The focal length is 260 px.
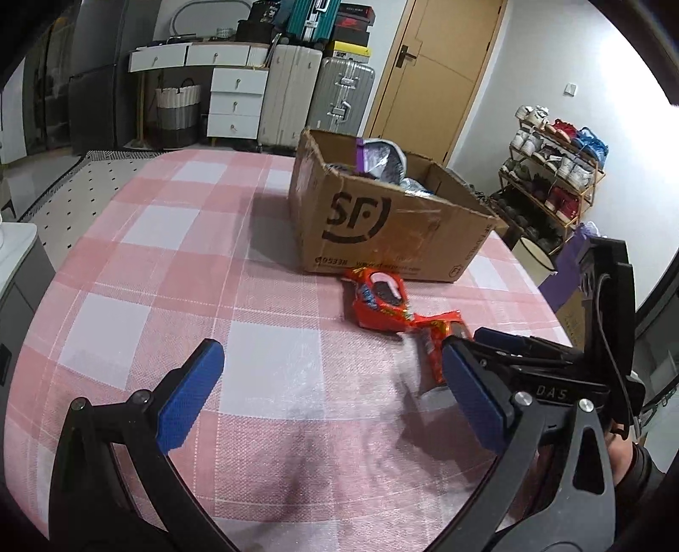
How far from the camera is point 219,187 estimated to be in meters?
0.384

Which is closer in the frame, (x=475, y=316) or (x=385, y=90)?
(x=475, y=316)

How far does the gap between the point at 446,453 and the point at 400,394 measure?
0.232 feet

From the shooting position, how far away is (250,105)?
163.9 centimetres

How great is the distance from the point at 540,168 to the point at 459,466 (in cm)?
263.4

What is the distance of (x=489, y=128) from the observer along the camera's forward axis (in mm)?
2398

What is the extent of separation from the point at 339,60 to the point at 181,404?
85.54 inches

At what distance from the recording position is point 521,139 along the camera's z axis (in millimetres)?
1717

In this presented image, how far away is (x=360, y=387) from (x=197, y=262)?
0.683 ft

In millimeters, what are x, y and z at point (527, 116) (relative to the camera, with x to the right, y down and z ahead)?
(1849, -1451, 1629)

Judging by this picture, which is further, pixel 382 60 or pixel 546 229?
pixel 382 60

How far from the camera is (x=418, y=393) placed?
204 millimetres

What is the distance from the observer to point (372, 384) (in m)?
0.204

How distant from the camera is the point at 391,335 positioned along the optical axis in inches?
9.86

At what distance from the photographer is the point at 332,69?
1.542m

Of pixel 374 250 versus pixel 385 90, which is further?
pixel 385 90

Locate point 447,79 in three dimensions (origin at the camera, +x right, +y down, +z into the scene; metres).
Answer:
(1.344, -2.218, 2.231)

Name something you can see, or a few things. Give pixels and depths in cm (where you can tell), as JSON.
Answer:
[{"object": "shoe rack", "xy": [552, 170]}, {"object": "box", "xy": [382, 225], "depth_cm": 25.9}, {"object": "table stand white drawers", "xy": [238, 102], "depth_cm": 159.7}, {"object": "wooden door", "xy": [441, 72], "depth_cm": 217.5}]
